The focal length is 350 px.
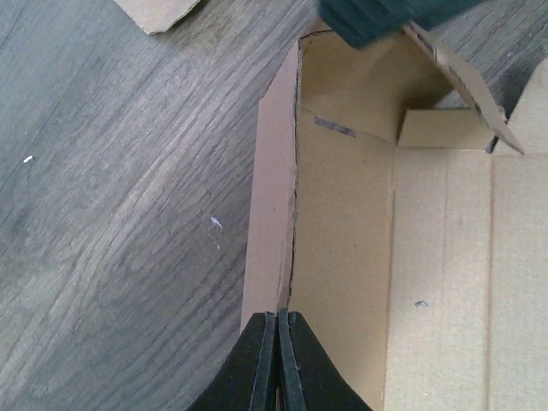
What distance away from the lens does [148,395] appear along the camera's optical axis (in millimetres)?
258

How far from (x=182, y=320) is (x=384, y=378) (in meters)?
0.143

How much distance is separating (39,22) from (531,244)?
0.474m

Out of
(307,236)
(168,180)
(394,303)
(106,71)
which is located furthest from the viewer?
(106,71)

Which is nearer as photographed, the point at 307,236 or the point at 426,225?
the point at 307,236

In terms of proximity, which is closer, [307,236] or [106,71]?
[307,236]

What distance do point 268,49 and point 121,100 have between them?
0.467ft

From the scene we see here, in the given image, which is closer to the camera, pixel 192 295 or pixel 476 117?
pixel 476 117

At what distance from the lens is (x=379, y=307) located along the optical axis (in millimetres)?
182

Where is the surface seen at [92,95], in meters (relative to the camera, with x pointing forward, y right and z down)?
(0.320, -0.167, -0.102)

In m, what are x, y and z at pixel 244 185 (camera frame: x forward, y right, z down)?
(0.245, -0.021, -0.014)

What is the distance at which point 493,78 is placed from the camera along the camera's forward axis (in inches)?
7.44

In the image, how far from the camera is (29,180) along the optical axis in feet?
1.129

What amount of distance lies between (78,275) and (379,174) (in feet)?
0.870

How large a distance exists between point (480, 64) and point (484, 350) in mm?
152

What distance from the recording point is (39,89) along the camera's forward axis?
354 mm

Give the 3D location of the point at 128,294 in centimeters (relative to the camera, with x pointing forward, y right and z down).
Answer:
(27.7, -11.6, 7.0)

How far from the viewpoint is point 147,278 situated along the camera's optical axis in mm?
271

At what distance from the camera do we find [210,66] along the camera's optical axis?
269mm

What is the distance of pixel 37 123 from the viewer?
0.350m

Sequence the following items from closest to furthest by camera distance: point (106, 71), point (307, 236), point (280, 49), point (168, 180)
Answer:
point (307, 236) → point (280, 49) → point (168, 180) → point (106, 71)

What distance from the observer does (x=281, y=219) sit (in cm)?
10.9

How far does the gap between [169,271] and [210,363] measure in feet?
0.238
